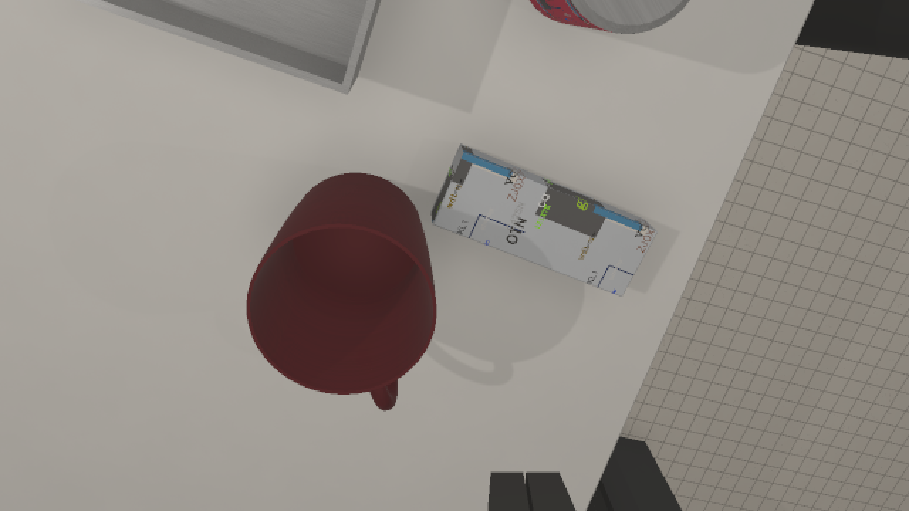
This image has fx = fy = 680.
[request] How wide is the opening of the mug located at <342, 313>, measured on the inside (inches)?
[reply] 3.7
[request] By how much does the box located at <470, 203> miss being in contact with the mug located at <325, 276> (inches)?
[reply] 0.3
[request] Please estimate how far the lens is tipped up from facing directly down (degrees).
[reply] 21
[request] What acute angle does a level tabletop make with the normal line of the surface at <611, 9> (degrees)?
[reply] 90
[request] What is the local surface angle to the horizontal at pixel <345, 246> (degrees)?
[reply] 0
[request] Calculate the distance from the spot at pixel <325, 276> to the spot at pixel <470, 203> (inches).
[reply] 4.5
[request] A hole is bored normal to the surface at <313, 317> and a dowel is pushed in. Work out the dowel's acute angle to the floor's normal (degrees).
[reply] 88
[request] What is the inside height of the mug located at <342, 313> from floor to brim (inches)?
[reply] 4.5
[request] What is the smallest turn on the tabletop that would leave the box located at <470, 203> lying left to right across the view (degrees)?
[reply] 23
